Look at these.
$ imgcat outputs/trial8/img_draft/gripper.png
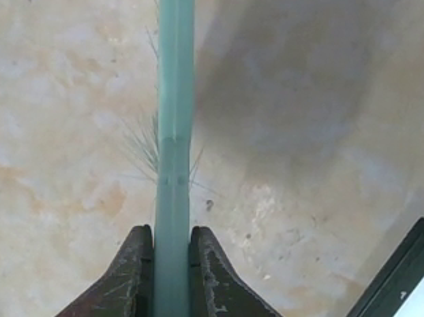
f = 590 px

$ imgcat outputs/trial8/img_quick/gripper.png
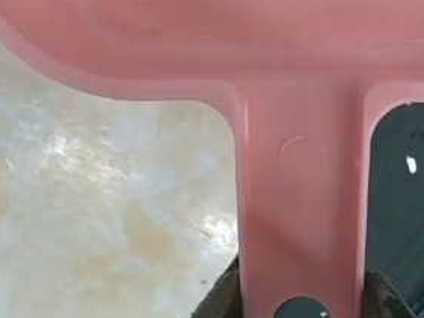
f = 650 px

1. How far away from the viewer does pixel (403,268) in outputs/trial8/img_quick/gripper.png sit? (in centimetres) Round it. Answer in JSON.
{"value_cm": 22}
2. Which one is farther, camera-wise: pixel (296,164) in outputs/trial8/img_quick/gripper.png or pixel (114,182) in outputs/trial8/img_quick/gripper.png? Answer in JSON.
{"value": "pixel (114,182) in outputs/trial8/img_quick/gripper.png"}
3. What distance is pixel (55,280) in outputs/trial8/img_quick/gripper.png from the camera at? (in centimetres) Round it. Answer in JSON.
{"value_cm": 23}
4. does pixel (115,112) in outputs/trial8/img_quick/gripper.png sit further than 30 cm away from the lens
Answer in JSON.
{"value": false}
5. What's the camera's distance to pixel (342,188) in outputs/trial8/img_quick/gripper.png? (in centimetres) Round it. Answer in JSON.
{"value_cm": 13}
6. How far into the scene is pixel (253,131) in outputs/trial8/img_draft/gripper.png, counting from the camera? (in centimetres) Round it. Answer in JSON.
{"value_cm": 29}
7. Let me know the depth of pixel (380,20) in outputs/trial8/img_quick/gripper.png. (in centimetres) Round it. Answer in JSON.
{"value_cm": 14}
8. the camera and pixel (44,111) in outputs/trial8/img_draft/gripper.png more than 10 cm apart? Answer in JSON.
{"value": true}
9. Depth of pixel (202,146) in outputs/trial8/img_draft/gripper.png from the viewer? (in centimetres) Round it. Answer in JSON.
{"value_cm": 30}
